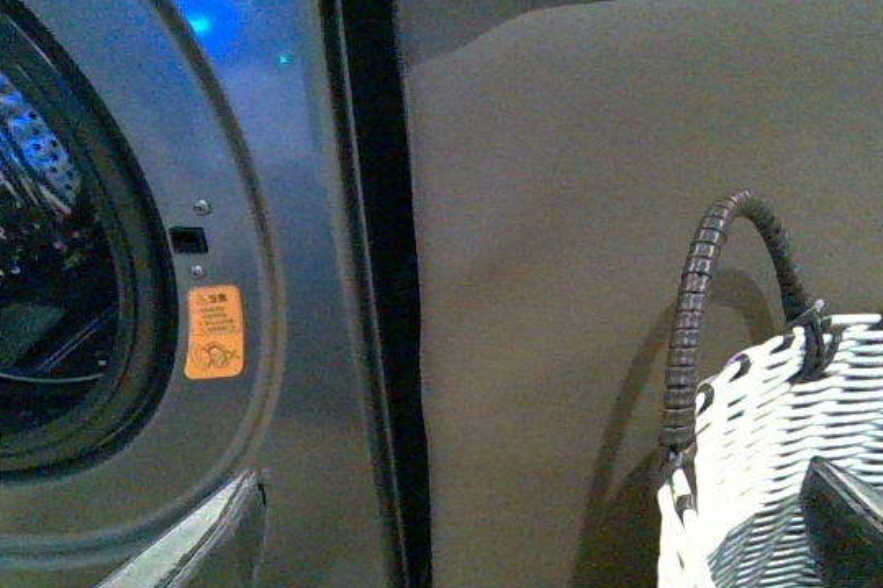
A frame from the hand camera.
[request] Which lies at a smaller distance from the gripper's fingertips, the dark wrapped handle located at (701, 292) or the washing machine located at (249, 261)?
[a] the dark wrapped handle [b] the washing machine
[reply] a
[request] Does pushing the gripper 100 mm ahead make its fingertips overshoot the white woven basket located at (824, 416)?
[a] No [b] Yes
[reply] a
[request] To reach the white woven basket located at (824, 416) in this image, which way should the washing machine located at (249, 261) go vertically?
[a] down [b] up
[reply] a
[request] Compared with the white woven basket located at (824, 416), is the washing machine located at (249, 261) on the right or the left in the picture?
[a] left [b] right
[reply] a
